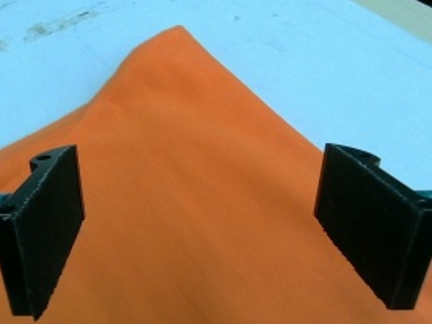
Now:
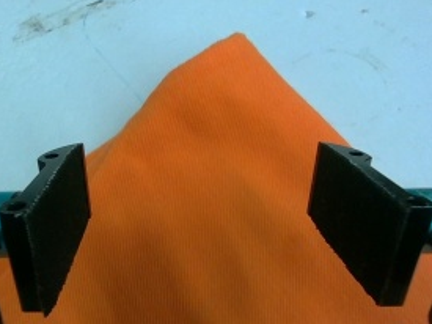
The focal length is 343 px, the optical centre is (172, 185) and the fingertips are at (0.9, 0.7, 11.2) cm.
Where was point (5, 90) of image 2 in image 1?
[19, 72]
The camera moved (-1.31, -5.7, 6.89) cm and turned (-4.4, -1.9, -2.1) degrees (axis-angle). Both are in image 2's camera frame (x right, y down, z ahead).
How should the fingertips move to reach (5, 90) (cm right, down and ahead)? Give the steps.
In image 1: (19, 72)
Lens distortion: small
Corrected for the turn = (19, 72) rotated by (4.4, 1.9, 2.1) degrees = (33, 38)
Parallax in y = 38 - 90 = -52 px
Pixels from centre = 38 - 185 = -147 px
Depth = (focal length × move down - pixels from centre × move ahead) / parallax = (343 × (-5.7) - (-147) × 6.89) / (-52) = (-1955.1 - (-1012.83)) / (-52) = -942.27 / (-52) = 18.1 cm
Right of the camera = (x - centre x) × depth / focal length = (5 - 172) × 18.1 / 343 = -8.8 cm
Down from the camera = (y - centre y) × depth / focal length = (90 - 185) × 18.1 / 343 = -5.0 cm
From the fingertips = (right, down, depth) - fingertips = (-8.8, -5.0, 18.1) - (0.9, 0.7, 11.2) = (-9.7, -5.7, 6.9) cm
Is that point where the fingertips would close? no
